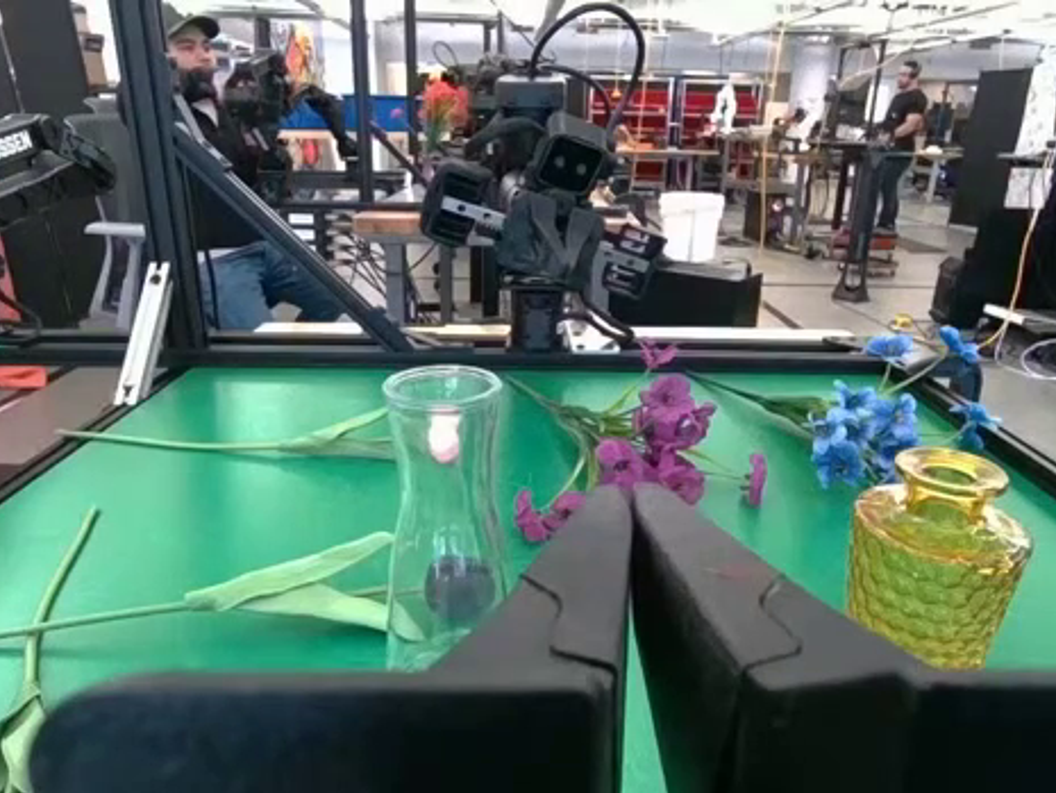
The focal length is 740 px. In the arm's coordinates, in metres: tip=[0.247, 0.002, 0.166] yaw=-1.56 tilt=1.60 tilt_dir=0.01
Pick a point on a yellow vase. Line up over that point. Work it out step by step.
Yellow vase: pixel (941, 546)
Spot straight below the gripper: below the image
Error right in the image ≈ 0.160 m
Error up in the image ≈ 0.175 m
Image right, in the arm's axes = (cos(yaw), sin(yaw)) = (cos(-1.56), sin(-1.56)) = (0.011, -1.000)
Image up, in the arm's axes = (-sin(yaw), cos(yaw)) = (1.000, 0.011)
Move = error right × image right + error up × image up = 0.160 × (0.011, -1.000) + 0.175 × (1.000, 0.011) = (0.177, -0.158) m
Target = tip + move = (0.247, 0.002) + (0.177, -0.158) = (0.424, -0.156) m
Length of the move = √(0.177² + (-0.158)²) = 0.237 m
Lined up already (within 0.02 m)? 0.237 ≥ 0.02, so no
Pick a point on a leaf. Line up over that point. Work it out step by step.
Leaf: pixel (289, 576)
Spot straight below the gripper: below the image
Error right in the image ≈ -0.124 m
Error up in the image ≈ 0.197 m
Image right, in the arm's axes = (cos(yaw), sin(yaw)) = (cos(-1.56), sin(-1.56)) = (0.011, -1.000)
Image up, in the arm's axes = (-sin(yaw), cos(yaw)) = (1.000, 0.011)
Move = error right × image right + error up × image up = -0.124 × (0.011, -1.000) + 0.197 × (1.000, 0.011) = (0.196, 0.126) m
Target = tip + move = (0.247, 0.002) + (0.196, 0.126) = (0.443, 0.128) m
Length of the move = √(0.196² + 0.126²) = 0.233 m
Lined up already (within 0.02 m)? 0.233 ≥ 0.02, so no
